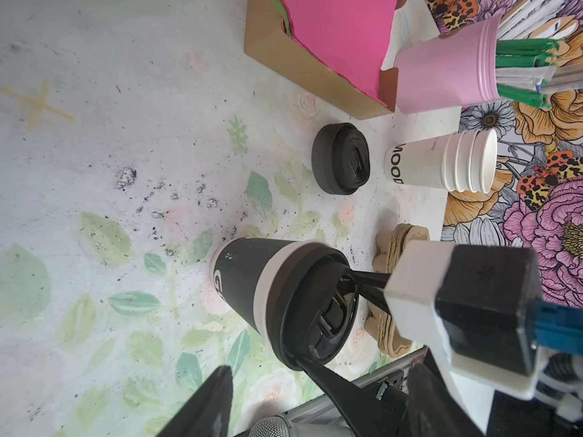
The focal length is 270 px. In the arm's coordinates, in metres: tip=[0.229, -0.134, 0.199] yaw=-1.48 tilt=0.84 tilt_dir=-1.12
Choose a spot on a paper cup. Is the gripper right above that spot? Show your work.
Paper cup: at (247, 277)
Where the gripper would land: (156, 261)
Offset right in the picture ~ 0.043 m
Offset up in the picture ~ -0.006 m
Picture right, in the arm's axes = (cos(yaw), sin(yaw)) = (cos(-1.48), sin(-1.48)) = (0.091, -0.996)
Picture up, in the arm's axes = (-sin(yaw), cos(yaw)) = (0.996, 0.091)
Move = offset right * picture right + offset up * picture up = 0.043 * (0.091, -0.996) + (-0.006) * (0.996, 0.091) = (-0.002, -0.043) m
Goal = tip + move = (0.229, -0.134) + (-0.002, -0.043) = (0.227, -0.177) m
Length of the move = sqrt((-0.002)**2 + (-0.043)**2) = 0.043 m
Lined up (within 0.02 m)? 0.043 >= 0.02, so no
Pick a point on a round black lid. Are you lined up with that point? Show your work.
Round black lid: at (313, 306)
Where the gripper would land: (156, 261)
Offset right in the picture ~ 0.054 m
Offset up in the picture ~ -0.012 m
Picture right, in the arm's axes = (cos(yaw), sin(yaw)) = (cos(-1.48), sin(-1.48)) = (0.091, -0.996)
Picture up, in the arm's axes = (-sin(yaw), cos(yaw)) = (0.996, 0.091)
Move = offset right * picture right + offset up * picture up = 0.054 * (0.091, -0.996) + (-0.012) * (0.996, 0.091) = (-0.007, -0.055) m
Goal = tip + move = (0.229, -0.134) + (-0.007, -0.055) = (0.222, -0.189) m
Length of the move = sqrt((-0.007)**2 + (-0.055)**2) = 0.055 m
Lined up (within 0.02 m)? 0.055 >= 0.02, so no
